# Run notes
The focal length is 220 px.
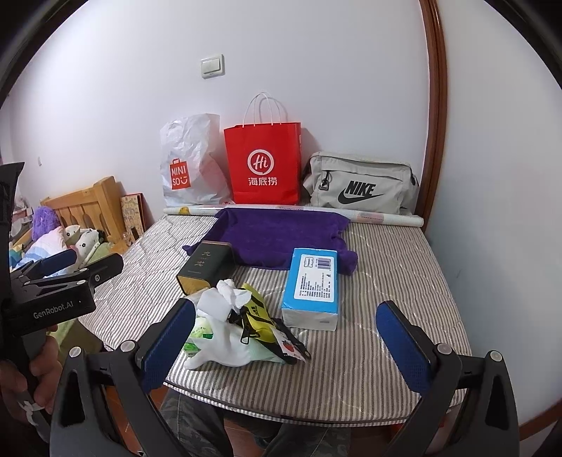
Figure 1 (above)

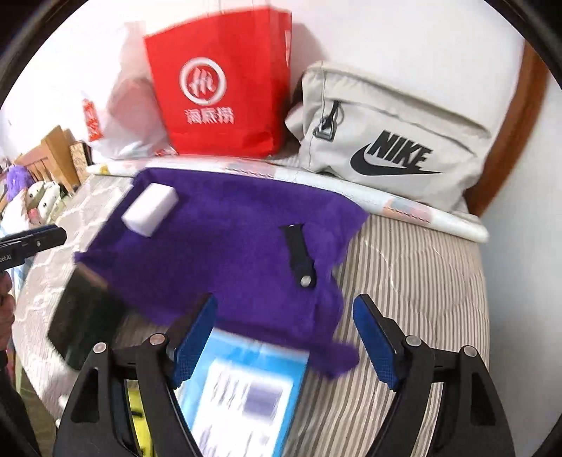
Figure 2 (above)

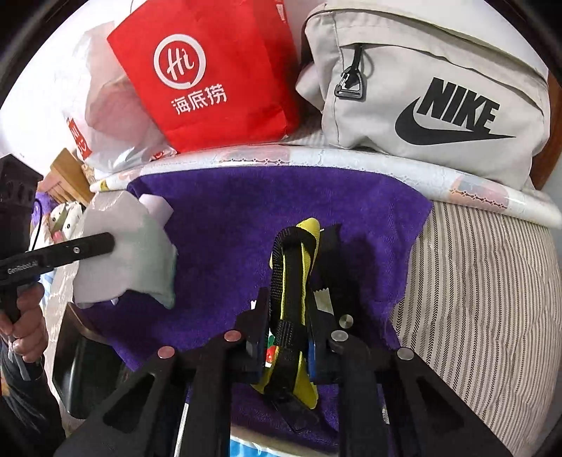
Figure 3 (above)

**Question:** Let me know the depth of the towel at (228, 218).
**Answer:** Maybe 0.222 meters.

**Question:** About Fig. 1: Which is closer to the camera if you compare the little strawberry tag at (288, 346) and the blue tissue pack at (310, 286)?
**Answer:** Closer: the little strawberry tag

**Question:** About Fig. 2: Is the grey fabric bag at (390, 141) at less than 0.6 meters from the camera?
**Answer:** Yes

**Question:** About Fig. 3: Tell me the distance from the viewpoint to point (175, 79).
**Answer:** 0.201 meters.

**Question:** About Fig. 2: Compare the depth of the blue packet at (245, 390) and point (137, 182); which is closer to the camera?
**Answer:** That's the blue packet at (245, 390).

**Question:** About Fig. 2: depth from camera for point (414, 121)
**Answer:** Approximately 0.233 meters.

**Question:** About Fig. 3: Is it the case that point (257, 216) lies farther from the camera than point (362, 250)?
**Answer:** Yes

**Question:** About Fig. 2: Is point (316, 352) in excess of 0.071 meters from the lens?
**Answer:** Yes

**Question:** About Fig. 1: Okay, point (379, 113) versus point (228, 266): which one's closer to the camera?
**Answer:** Point (228, 266) is the nearer one.

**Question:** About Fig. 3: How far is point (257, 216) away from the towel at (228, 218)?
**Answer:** They're about 0.033 meters apart.

